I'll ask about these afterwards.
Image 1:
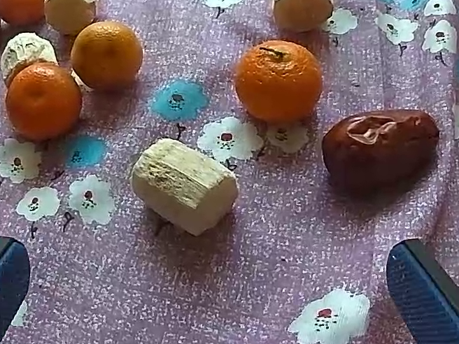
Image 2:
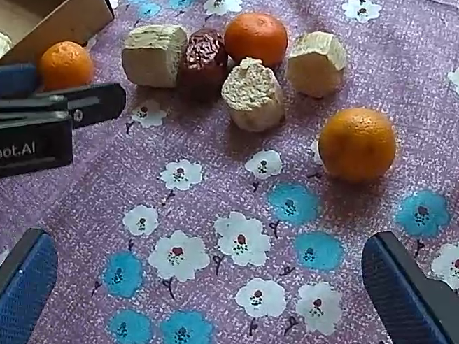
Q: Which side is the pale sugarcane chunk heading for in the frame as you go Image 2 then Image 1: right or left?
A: Left.
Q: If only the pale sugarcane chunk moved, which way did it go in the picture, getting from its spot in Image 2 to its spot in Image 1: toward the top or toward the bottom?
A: Toward the bottom.
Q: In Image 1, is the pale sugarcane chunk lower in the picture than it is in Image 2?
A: Yes.
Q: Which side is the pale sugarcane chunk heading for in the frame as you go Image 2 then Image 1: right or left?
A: Left.
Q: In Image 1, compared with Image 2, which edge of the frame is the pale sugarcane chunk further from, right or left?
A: Right.
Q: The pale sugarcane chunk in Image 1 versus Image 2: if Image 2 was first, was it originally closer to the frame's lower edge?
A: No.
